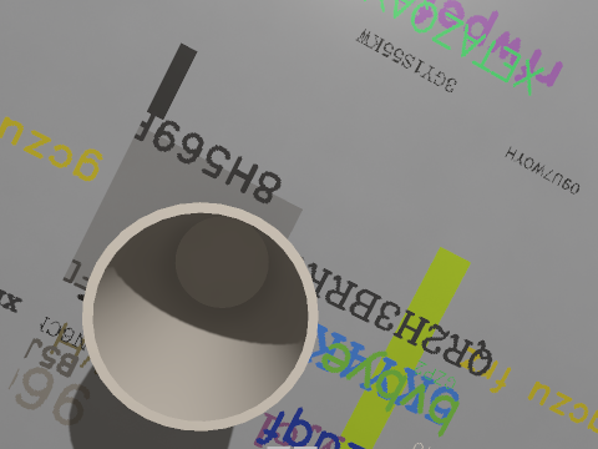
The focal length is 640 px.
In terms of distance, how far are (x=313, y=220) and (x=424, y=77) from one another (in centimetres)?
8.3

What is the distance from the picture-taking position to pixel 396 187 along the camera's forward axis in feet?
0.973

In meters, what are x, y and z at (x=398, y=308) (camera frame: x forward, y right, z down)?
(0.302, 0.047, 0.040)

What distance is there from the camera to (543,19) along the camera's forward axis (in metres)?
0.293

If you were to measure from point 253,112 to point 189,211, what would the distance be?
11.4 cm

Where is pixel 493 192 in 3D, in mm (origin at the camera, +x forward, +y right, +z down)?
(300, 92, -15)

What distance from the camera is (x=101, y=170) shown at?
0.288m

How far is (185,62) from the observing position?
285 mm

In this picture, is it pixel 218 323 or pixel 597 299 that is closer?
pixel 218 323

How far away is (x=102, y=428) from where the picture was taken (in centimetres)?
29.9

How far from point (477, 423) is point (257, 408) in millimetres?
161

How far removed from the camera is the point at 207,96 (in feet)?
0.942

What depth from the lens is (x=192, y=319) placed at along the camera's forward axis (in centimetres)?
26.9

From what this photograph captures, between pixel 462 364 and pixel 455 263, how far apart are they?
0.163 ft

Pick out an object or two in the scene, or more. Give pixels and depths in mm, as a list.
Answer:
- cup (199, 316): 277 mm

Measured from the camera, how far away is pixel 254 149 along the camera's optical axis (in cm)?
29.1

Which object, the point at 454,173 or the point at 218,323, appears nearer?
the point at 218,323
